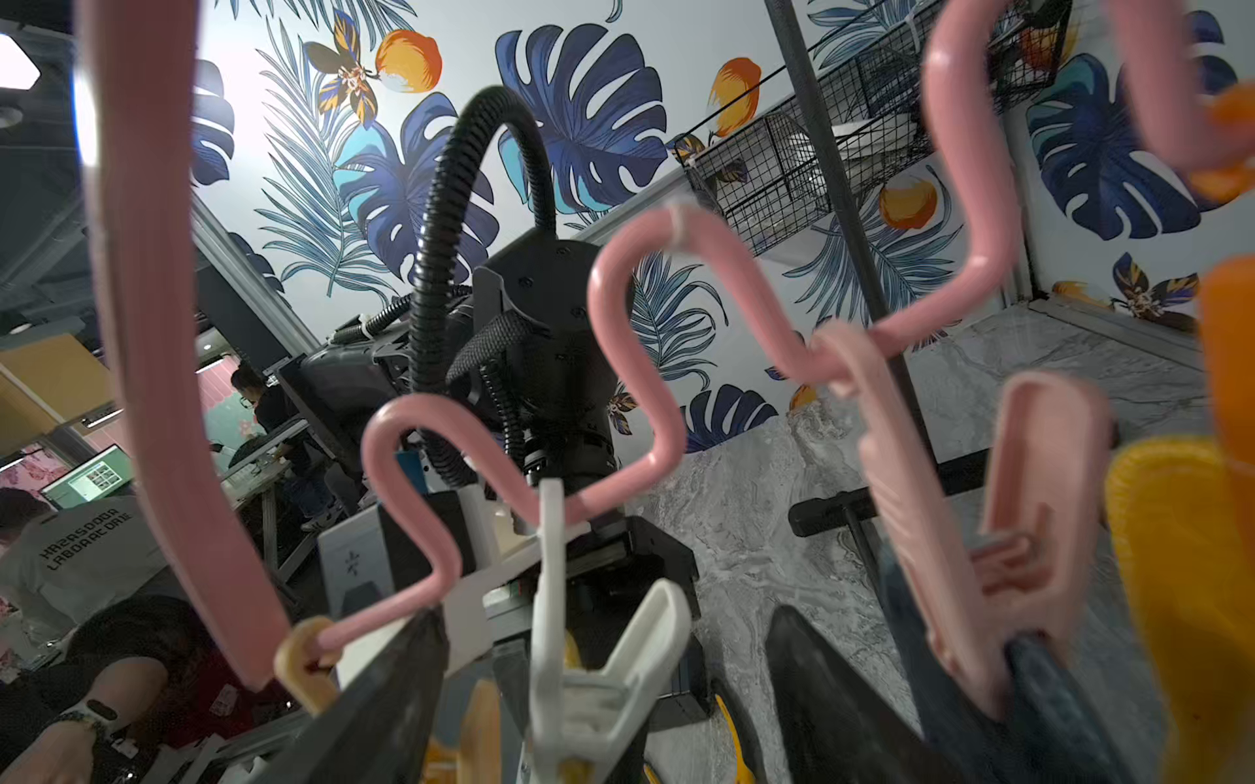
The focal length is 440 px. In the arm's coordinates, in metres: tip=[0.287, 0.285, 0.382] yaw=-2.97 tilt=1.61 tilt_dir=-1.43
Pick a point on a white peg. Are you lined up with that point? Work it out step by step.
White peg: pixel (590, 678)
Where the gripper would land, going straight down: (622, 650)
Offset right in the picture ≈ -0.008 m
Offset up in the picture ≈ -0.004 m
Picture right, in the arm's axes = (cos(yaw), sin(yaw)) = (cos(-2.97), sin(-2.97)) = (-0.985, -0.171)
Picture up, in the arm's axes = (-sin(yaw), cos(yaw)) = (0.171, -0.985)
Move = offset right · picture right + offset up · picture up = -0.008 · (-0.985, -0.171) + (-0.004) · (0.171, -0.985) = (0.007, 0.005) m
New position = tip + move = (0.287, 0.285) + (0.007, 0.005) = (0.294, 0.290) m
Length of the move = √(0.007² + 0.005²) = 0.009 m
Lined up (within 0.02 m)? 0.009 < 0.02, so yes
